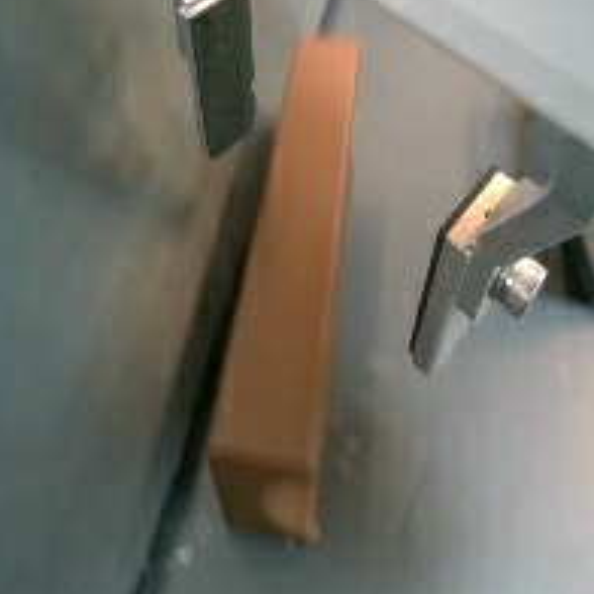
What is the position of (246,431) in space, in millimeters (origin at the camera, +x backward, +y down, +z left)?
(-121, 26, 13)

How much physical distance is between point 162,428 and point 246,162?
0.100 m

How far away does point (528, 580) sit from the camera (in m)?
0.148

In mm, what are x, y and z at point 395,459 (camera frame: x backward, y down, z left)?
(-168, 44, -35)

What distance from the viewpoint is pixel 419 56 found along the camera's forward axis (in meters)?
0.289

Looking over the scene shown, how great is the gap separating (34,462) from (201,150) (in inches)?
4.33

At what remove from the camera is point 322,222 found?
15.6 cm

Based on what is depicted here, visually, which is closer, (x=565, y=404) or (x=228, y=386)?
(x=228, y=386)

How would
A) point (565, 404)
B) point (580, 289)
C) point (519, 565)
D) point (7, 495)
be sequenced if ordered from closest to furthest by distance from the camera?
1. point (7, 495)
2. point (519, 565)
3. point (565, 404)
4. point (580, 289)

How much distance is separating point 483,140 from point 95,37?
18.9 centimetres

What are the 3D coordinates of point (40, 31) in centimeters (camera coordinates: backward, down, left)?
(-16.0, -6.7, 8.6)

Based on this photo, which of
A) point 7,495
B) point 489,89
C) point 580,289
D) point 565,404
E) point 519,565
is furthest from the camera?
point 489,89

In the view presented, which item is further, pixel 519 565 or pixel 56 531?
pixel 519 565

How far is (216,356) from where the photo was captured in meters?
0.180

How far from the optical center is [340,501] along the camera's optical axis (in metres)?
0.160

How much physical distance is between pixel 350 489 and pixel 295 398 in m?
0.051

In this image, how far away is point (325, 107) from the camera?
0.608 ft

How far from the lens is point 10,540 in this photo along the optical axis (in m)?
0.120

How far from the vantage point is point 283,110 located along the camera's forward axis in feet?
0.607

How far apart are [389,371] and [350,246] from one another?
0.051m

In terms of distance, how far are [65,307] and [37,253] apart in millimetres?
14

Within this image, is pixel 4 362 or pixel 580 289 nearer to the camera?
pixel 4 362

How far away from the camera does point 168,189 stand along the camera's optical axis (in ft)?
0.591
